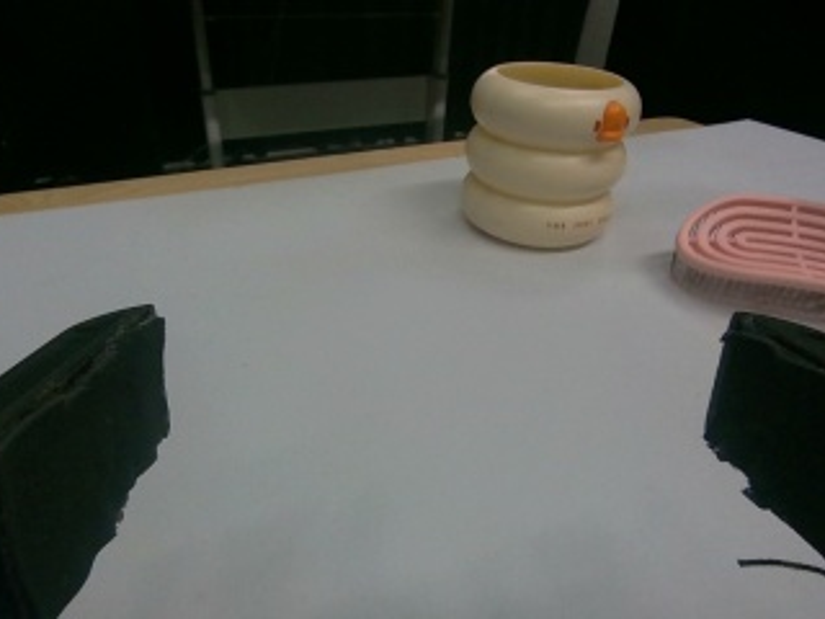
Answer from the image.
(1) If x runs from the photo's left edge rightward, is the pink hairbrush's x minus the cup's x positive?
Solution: yes
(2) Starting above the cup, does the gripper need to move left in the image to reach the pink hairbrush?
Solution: no
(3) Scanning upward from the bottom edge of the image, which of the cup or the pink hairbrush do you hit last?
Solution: the cup
